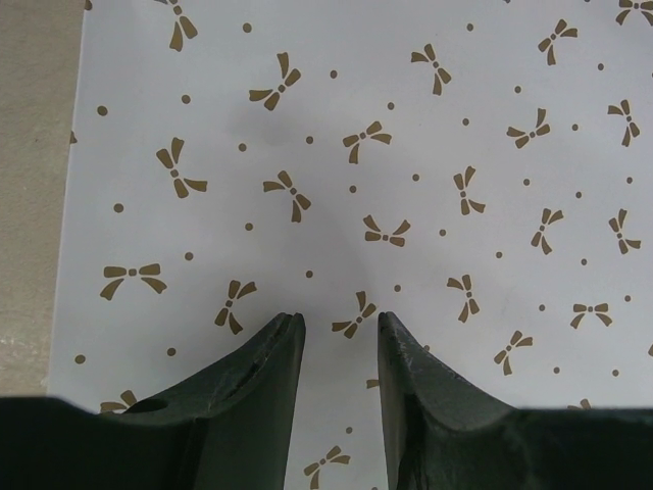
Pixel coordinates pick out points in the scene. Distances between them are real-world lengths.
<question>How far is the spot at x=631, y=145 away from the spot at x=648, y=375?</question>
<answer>approx. 9.2 centimeters</answer>
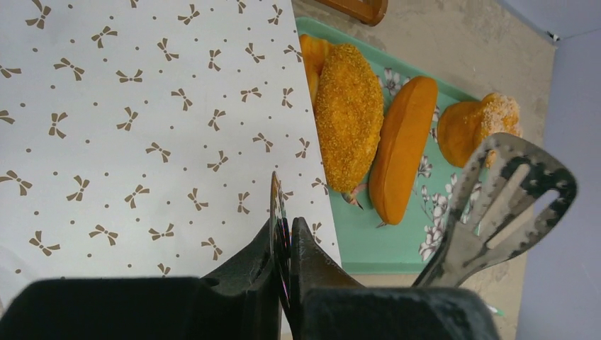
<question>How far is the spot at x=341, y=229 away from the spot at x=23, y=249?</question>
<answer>approx. 32.3 centimeters</answer>
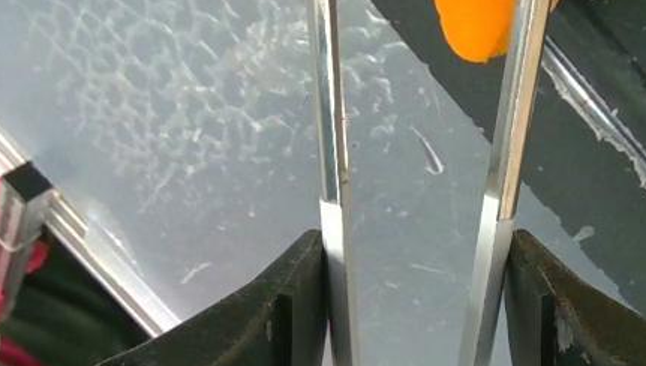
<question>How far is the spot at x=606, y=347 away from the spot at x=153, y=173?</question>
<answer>approx. 41.3 centimeters</answer>
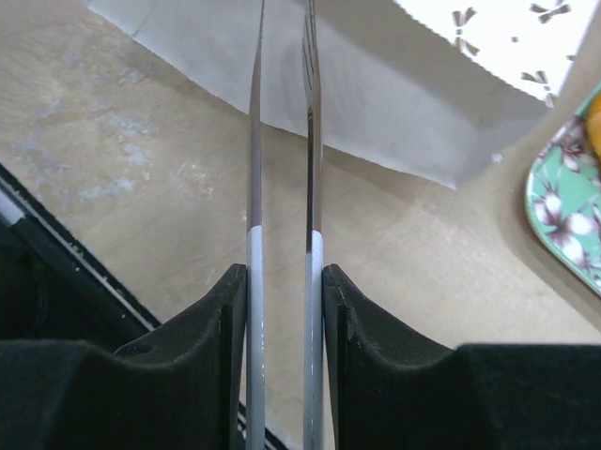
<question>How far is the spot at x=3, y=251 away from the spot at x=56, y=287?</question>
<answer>approx. 3.6 centimeters</answer>
